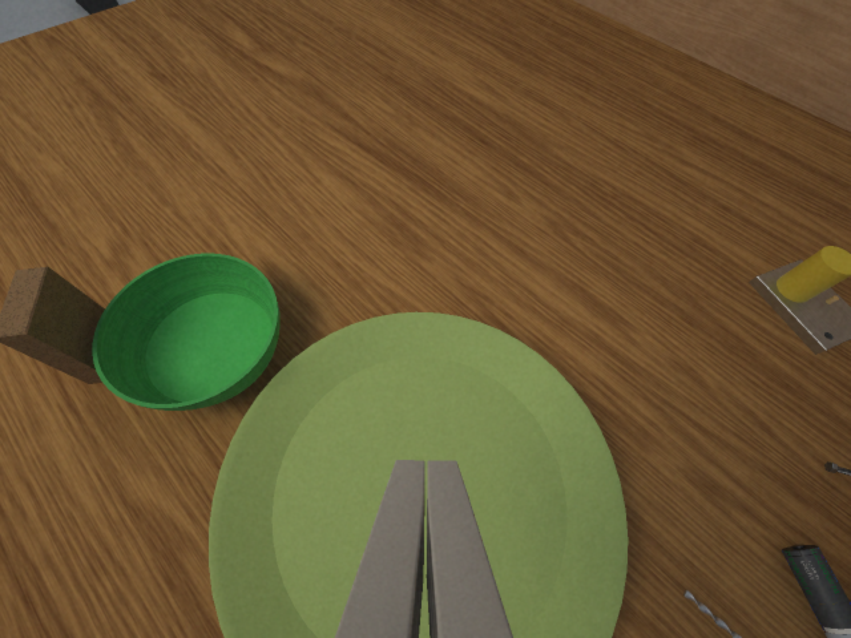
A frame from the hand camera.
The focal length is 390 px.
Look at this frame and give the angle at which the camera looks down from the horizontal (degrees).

61

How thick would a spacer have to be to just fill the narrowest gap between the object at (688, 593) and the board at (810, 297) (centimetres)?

21.7

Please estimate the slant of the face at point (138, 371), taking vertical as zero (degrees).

25

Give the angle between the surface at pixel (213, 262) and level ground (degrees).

78

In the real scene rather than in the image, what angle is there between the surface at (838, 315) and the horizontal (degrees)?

0

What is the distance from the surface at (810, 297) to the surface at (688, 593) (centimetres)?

25.0

